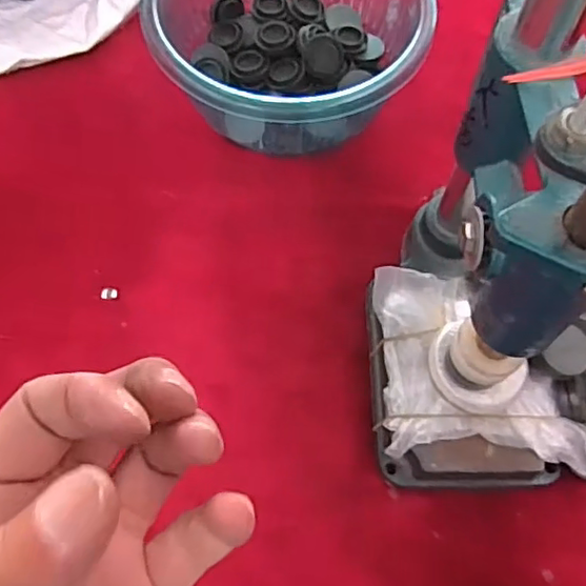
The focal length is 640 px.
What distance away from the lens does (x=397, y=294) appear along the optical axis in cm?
42.1

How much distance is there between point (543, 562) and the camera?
0.392 meters

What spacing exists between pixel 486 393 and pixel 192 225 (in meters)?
0.253

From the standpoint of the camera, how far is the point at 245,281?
1.556 ft

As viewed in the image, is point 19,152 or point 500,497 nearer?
point 500,497

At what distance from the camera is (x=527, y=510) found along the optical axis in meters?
0.403

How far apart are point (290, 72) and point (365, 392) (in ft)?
0.895

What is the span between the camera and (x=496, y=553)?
1.283 feet

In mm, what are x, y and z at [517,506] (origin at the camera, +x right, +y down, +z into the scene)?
(142, 135, 404)

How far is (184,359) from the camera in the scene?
444 mm

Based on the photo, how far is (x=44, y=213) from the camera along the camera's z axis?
48.5cm

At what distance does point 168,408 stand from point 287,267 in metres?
0.295

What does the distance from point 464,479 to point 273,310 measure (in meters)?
0.172

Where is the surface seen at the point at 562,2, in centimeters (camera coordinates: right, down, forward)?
(11.4, -12.3, 26.8)

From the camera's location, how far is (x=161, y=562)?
7.68 inches

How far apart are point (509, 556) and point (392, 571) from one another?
7.3 centimetres

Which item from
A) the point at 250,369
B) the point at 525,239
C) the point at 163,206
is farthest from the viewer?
the point at 163,206

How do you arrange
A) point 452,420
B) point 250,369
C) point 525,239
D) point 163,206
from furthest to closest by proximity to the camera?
1. point 163,206
2. point 250,369
3. point 452,420
4. point 525,239

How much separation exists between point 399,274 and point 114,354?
0.665 ft

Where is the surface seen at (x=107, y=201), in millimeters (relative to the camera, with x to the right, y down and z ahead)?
(-145, -72, 497)

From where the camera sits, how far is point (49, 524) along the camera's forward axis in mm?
146

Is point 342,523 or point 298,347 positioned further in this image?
point 298,347
